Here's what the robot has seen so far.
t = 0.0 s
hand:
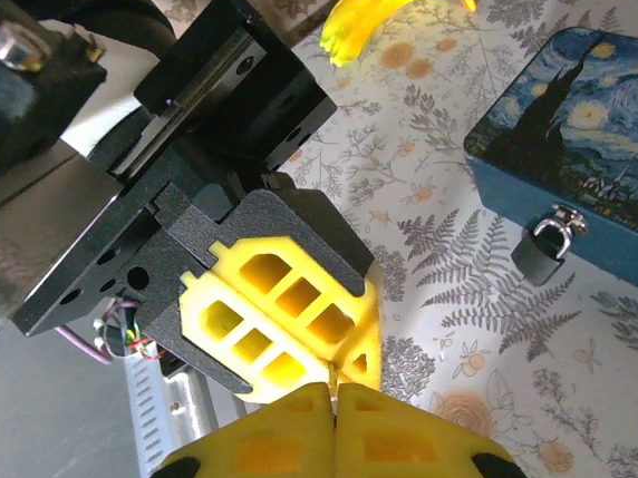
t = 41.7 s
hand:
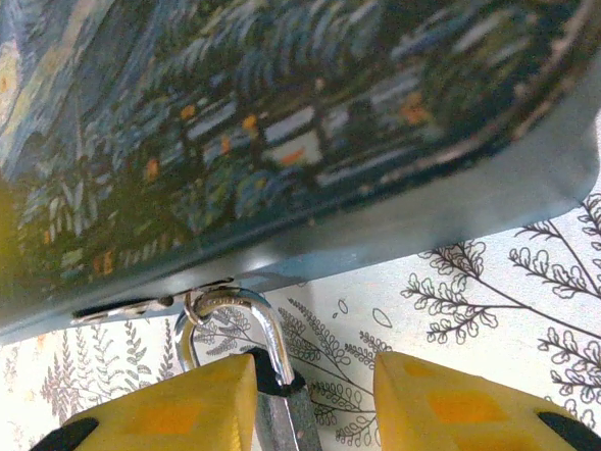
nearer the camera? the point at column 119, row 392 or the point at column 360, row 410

the point at column 360, row 410

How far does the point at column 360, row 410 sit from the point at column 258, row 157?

3.7 inches

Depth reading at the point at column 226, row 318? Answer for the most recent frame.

6.0 inches

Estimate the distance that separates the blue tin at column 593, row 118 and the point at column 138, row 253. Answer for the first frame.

11.2 inches

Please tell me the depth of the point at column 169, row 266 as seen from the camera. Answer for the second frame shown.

2.2 inches

